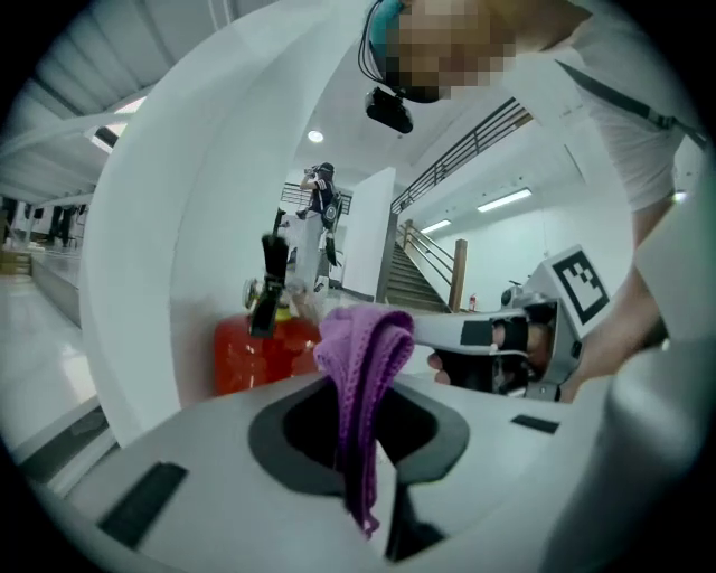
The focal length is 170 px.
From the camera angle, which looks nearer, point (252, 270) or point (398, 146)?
point (252, 270)

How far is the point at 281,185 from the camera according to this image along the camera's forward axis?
331mm

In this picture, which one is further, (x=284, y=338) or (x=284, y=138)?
(x=284, y=138)

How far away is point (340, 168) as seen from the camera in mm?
5459

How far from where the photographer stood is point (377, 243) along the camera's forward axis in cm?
214.1

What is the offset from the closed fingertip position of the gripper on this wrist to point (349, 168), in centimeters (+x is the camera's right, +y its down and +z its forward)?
(-25.2, -440.1, 533.7)

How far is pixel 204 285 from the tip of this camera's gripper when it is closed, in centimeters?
19.4

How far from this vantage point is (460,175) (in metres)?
2.479

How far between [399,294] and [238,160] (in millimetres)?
2492

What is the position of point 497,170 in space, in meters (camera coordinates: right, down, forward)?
(2.154, -1.780, 1.825)

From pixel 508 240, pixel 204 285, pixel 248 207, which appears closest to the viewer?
pixel 204 285

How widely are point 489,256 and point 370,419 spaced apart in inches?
161.48

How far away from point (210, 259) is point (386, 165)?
6.947 m

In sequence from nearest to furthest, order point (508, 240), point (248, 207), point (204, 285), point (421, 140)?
point (204, 285) < point (248, 207) < point (508, 240) < point (421, 140)

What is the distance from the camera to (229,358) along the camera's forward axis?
0.526ft

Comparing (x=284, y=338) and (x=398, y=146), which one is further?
(x=398, y=146)

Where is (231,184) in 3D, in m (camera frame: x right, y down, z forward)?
(-0.154, -0.127, 0.161)

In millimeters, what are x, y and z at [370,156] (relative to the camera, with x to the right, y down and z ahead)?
(522, -4690, 5153)

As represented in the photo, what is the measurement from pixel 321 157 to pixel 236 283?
6828mm

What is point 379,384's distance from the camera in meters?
0.076

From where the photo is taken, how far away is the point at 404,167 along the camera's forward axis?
17.722ft

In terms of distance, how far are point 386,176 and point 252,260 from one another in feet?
8.512

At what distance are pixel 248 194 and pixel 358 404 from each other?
0.290 m

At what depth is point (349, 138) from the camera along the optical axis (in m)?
4.622

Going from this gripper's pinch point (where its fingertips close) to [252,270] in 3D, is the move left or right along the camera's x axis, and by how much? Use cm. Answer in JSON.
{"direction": "left", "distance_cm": 20.3}

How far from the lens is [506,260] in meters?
2.614
